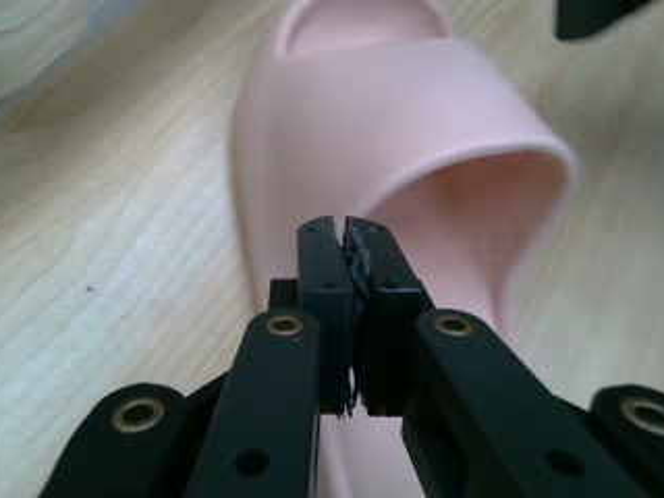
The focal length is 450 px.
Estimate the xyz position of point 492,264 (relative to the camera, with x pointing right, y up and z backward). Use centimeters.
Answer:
(6.8, -0.7, -19.9)

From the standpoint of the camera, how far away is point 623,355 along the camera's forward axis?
0.740 ft

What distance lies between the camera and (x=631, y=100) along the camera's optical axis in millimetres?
301

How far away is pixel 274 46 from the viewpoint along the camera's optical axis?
176mm

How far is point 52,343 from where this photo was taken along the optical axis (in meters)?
0.146

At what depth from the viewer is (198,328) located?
0.537ft

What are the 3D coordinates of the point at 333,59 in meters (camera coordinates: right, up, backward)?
(0.000, 0.067, -0.160)

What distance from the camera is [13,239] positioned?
15.2 centimetres

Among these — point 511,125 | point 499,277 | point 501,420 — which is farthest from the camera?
point 499,277

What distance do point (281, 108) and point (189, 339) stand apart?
0.091 m

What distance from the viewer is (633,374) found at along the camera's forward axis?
0.224 metres

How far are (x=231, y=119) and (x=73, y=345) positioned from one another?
11.3 centimetres

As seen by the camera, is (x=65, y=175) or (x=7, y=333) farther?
(x=65, y=175)

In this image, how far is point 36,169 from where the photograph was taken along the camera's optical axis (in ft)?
0.535

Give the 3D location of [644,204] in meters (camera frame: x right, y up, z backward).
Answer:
(0.176, 0.025, -0.269)

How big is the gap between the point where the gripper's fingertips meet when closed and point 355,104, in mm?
59

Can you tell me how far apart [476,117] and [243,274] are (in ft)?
0.328

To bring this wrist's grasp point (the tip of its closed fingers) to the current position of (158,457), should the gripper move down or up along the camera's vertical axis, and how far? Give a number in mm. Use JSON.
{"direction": "down", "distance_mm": 22}

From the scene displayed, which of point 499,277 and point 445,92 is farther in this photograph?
point 499,277

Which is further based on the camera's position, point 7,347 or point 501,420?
point 7,347

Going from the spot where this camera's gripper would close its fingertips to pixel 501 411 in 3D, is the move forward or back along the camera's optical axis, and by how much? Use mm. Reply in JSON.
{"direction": "back", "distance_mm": 59}

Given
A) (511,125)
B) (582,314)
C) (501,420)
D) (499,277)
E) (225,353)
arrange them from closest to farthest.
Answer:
(501,420)
(511,125)
(225,353)
(499,277)
(582,314)

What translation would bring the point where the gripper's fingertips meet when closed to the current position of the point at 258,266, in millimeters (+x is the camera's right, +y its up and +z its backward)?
(-29, -5, -62)

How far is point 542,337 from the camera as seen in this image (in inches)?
8.41

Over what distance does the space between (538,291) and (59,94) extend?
23.1cm

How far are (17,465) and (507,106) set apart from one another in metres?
0.189

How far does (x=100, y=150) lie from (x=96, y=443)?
0.505 feet
